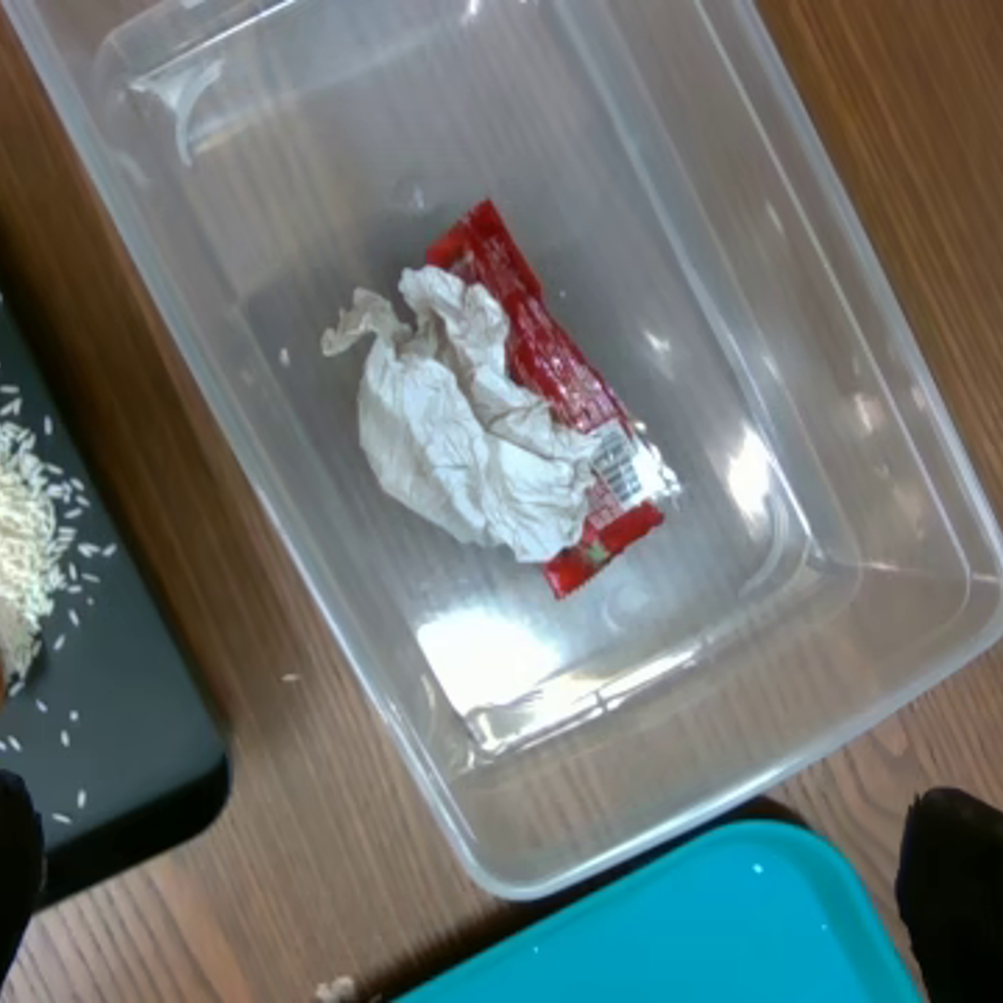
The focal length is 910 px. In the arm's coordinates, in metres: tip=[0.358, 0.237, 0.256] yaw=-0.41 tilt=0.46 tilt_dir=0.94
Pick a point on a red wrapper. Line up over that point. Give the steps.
Red wrapper: at (475, 252)
Where the gripper would land: (400, 582)
Offset right in the picture ≈ 0.023 m
Offset up in the picture ≈ 0.116 m
Picture right, in the arm's axes = (cos(yaw), sin(yaw)) = (cos(-0.41), sin(-0.41)) = (0.917, -0.399)
Picture up, in the arm's axes = (-sin(yaw), cos(yaw)) = (0.399, 0.917)
Move = offset right × picture right + offset up × picture up = 0.023 × (0.917, -0.399) + 0.116 × (0.399, 0.917) = (0.067, 0.097) m
Target = tip + move = (0.358, 0.237) + (0.067, 0.097) = (0.425, 0.334) m
Distance to move = √(0.067² + 0.097²) = 0.118 m
Lined up already (within 0.02 m)? 0.118 ≥ 0.02, so no
